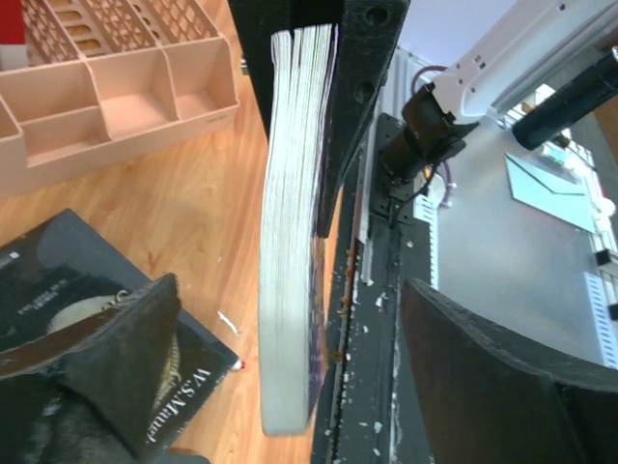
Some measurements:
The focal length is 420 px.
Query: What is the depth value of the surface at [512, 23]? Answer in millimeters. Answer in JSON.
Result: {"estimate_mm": 429}
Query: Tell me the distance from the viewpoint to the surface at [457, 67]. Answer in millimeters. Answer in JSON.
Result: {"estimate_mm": 491}
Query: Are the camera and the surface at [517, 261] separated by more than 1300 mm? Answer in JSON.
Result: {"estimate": false}
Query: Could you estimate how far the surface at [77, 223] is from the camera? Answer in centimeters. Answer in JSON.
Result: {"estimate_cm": 38}
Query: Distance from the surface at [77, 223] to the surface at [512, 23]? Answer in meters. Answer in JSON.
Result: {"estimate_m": 0.47}
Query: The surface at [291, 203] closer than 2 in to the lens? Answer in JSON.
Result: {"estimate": false}
